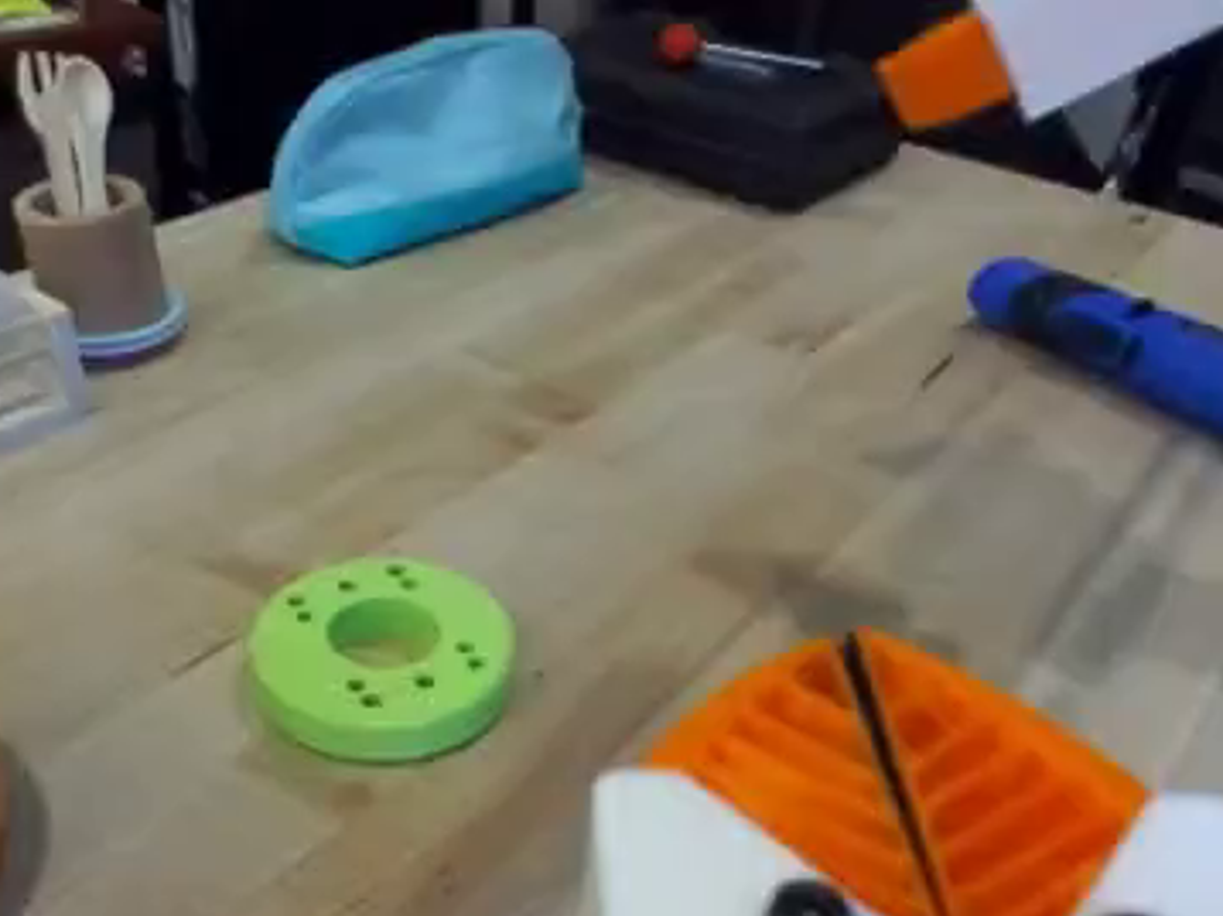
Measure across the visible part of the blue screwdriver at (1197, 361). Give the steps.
Real size: about 4.1 cm
Endpoints: (1175, 415), (1211, 330)
Size in the image = sqrt((1211 - 1175)^2 + (415 - 330)^2) = 92 px
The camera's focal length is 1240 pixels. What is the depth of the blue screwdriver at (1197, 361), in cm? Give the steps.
Distance from the camera = focal length * real size / size in the image = 1240 * 4.1 / 92 = 55.3 cm
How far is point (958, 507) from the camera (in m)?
0.535
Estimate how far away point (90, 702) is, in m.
0.410
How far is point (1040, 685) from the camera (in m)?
0.446
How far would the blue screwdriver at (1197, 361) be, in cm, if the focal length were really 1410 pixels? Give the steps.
Distance from the camera = focal length * real size / size in the image = 1410 * 4.1 / 92 = 62.8 cm
